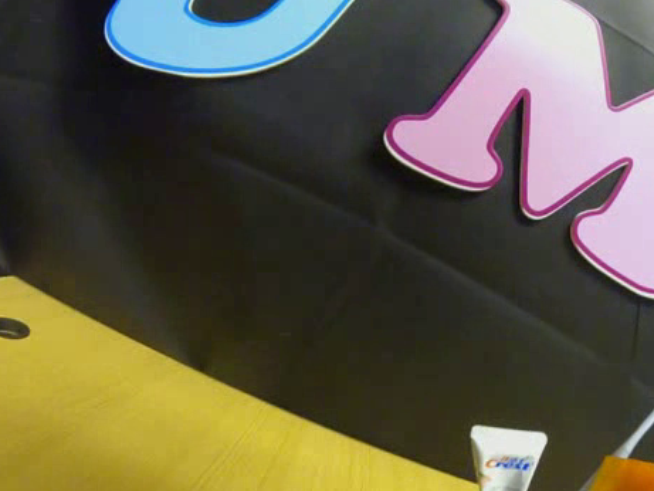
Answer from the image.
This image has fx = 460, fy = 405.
Given point <484, 324> and point <183, 358>, return the one farther from the camera.
Point <183, 358>

For this image, determine the depth of point <105, 341>.
48.5 cm

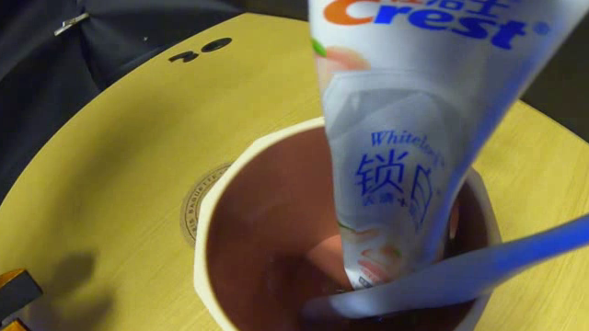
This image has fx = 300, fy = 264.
Given point <155, 169> and point <130, 146>, return the one farther from the camera.
Point <130, 146>

For this image, determine the depth of point <573, 186>.
17.0 cm

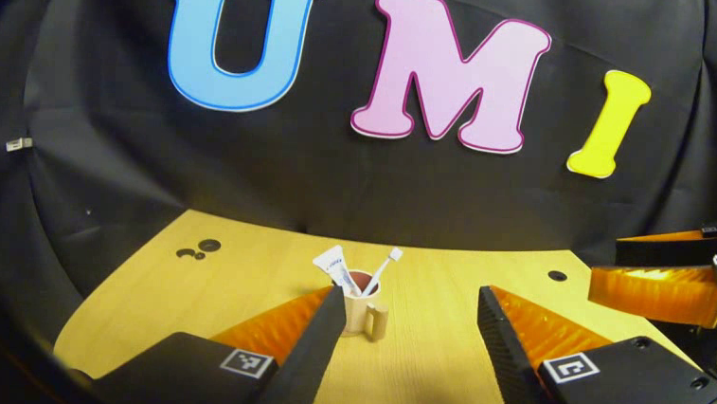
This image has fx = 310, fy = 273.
Given point <484, 135> and the toothpaste located at <334, 266>, return the one farther from the camera.
Point <484, 135>

For this image, determine the depth of point <369, 232>.
71.8 cm

